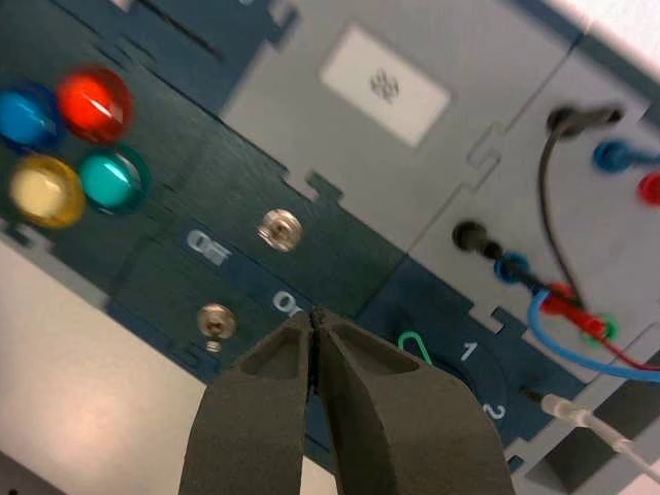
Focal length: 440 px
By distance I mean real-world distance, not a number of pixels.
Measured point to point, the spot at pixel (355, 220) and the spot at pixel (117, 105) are 11.4 cm apart.
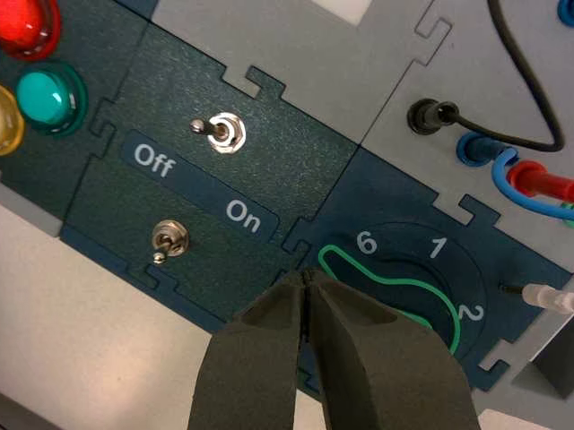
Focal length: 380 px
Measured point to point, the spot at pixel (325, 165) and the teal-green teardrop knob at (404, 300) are 6.2 cm apart.
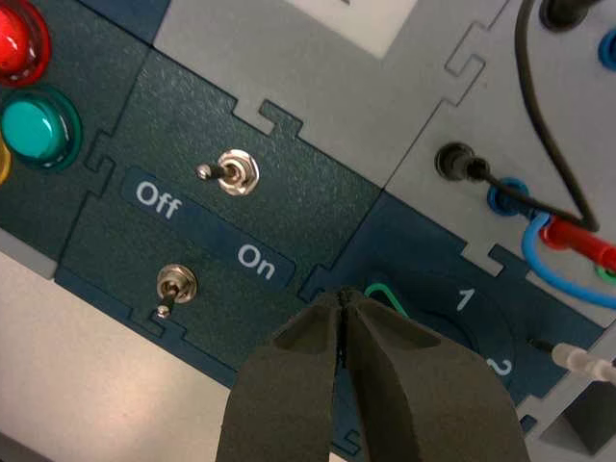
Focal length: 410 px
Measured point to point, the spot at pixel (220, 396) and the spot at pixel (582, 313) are 23.1 cm apart.
